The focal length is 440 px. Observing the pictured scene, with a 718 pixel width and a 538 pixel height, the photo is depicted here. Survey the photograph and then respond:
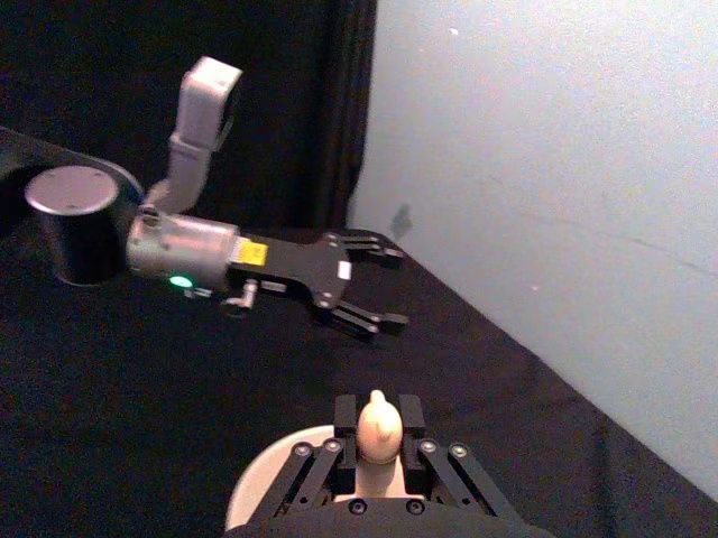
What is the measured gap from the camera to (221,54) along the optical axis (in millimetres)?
815

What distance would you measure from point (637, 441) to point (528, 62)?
0.443 meters

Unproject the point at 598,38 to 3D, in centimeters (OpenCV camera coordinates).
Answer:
(25.4, -24.2, 45.9)

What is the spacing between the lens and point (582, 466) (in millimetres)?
384

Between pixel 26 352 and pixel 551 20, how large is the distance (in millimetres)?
657

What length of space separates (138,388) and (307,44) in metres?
0.743

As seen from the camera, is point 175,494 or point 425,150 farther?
point 425,150

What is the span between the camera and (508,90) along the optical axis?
0.574 meters

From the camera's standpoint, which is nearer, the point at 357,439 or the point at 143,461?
the point at 357,439

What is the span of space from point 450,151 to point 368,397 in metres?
0.423

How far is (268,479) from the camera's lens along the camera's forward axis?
261 millimetres

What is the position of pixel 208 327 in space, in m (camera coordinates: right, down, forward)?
(-0.166, 0.066, 0.495)

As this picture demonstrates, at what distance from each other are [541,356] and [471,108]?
362 millimetres

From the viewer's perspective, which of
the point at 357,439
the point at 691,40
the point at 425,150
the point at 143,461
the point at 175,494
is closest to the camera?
the point at 357,439

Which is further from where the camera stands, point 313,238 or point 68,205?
point 313,238

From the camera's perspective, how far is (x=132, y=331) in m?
0.467

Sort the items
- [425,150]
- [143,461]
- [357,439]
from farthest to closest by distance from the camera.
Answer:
[425,150], [143,461], [357,439]

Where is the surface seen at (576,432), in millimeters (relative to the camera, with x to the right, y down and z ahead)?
(212, 158, 423)

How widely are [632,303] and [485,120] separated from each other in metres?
0.315

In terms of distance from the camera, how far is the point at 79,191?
322 mm

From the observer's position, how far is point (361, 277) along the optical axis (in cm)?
68.9

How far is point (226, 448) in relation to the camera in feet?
1.134

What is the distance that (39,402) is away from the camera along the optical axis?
1.170ft
